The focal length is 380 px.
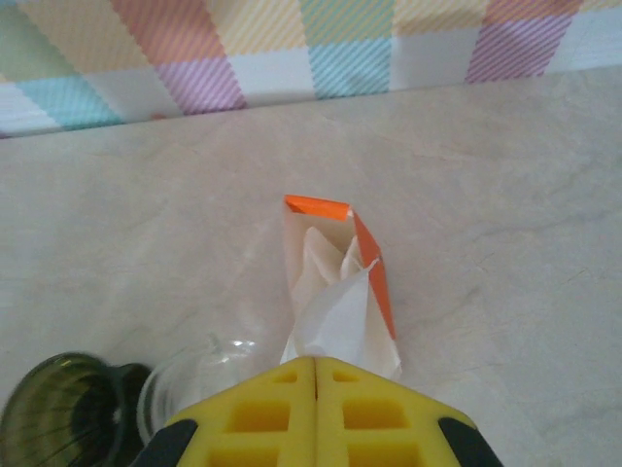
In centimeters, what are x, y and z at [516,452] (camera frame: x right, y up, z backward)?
(17.4, -18.0, -31.3)

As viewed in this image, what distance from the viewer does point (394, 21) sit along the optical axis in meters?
0.374

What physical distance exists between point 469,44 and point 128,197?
42.1 centimetres

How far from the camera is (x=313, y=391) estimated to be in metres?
0.073

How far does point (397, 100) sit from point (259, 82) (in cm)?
16.5

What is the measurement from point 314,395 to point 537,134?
44.5cm

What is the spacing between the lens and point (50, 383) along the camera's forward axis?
0.318 metres

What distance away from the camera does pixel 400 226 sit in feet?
1.302

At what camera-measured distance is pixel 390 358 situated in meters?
0.301

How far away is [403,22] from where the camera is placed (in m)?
0.375

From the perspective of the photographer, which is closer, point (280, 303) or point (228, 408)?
point (228, 408)

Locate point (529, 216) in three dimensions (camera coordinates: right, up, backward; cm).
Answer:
(22.4, 1.9, -38.2)

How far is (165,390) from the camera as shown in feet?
1.217

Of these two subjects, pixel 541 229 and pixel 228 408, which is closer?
pixel 228 408

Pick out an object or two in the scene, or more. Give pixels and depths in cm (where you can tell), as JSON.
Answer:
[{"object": "orange-and-white packet", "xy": [326, 233], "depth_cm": 27.8}, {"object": "white paper coffee filter", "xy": [340, 310]}]

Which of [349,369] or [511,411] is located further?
[511,411]

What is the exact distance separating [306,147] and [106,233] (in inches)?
10.04

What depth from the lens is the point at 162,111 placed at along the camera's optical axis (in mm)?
488
